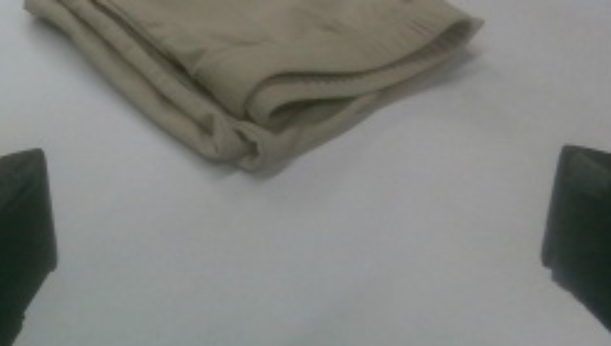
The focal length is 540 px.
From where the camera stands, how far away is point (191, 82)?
228mm

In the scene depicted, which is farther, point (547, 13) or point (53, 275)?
point (547, 13)

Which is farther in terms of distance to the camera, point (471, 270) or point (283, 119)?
point (283, 119)

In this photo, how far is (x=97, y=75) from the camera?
251 mm

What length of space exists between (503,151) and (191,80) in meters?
0.137

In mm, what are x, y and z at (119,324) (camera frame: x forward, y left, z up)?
(163, 57, -47)

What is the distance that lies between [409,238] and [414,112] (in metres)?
0.075

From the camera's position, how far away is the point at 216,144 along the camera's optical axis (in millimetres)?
208

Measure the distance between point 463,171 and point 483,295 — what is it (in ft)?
0.191

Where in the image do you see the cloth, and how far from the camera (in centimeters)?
(241, 25), 25.4 centimeters

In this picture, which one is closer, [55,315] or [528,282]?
[55,315]

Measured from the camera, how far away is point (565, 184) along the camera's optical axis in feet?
0.304

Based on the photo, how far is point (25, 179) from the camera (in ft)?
0.255

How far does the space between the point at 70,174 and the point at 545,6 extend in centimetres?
29.6

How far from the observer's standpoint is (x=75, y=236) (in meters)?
0.183

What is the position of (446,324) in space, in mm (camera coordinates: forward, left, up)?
(177, -43, -47)

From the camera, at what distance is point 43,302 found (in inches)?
6.47

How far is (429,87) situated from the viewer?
0.878 feet
